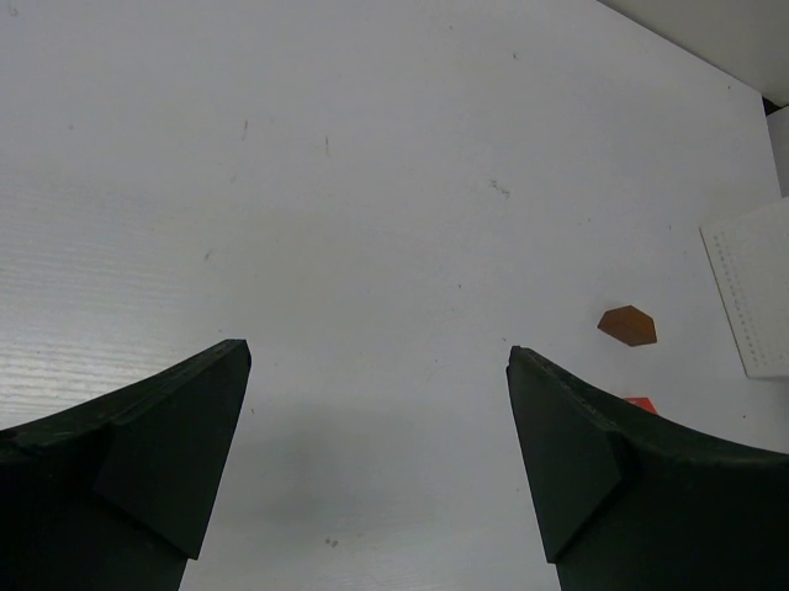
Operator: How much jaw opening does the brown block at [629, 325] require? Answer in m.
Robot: The brown block at [629, 325]: about 0.036 meters.
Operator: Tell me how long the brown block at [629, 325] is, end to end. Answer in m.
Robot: I make the brown block at [629, 325] about 0.055 meters.
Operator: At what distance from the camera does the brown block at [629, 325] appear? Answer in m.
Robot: The camera is 0.467 meters from the brown block at [629, 325].
